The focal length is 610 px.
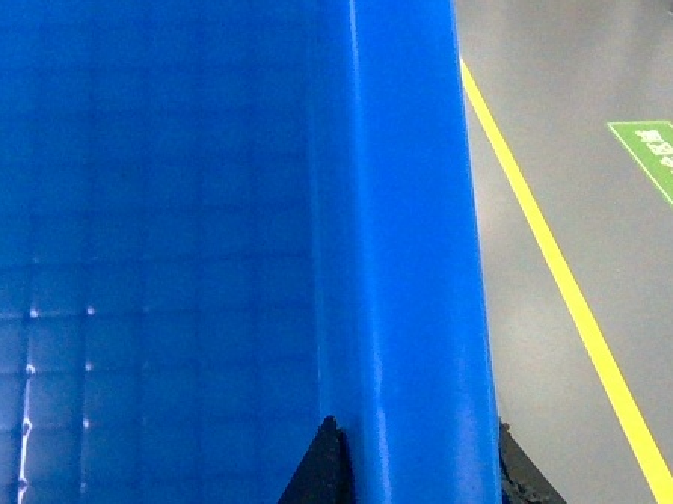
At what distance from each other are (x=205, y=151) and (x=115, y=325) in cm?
7.8

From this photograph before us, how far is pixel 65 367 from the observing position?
0.735ft

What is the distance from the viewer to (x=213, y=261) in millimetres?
237

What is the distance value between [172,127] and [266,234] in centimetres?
6.0

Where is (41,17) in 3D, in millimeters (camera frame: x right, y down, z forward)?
(-122, -97, 263)

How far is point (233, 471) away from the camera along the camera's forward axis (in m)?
0.211

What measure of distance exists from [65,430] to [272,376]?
3.02 inches

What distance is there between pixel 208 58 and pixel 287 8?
0.133 ft

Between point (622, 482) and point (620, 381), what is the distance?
0.284m

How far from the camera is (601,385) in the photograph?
145.4 cm

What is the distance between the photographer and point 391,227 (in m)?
0.077

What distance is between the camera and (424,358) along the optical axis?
0.239 ft

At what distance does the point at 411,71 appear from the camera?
0.274ft

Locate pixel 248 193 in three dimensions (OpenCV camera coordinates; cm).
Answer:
(-3.5, -2.3, 24.6)

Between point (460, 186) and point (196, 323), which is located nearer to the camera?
point (460, 186)

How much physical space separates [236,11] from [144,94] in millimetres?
53

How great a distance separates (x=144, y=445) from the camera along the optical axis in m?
0.215

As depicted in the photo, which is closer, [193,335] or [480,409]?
[480,409]

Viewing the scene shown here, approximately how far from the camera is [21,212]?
242 millimetres

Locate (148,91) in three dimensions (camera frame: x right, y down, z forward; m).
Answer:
(-0.077, -0.065, 0.256)
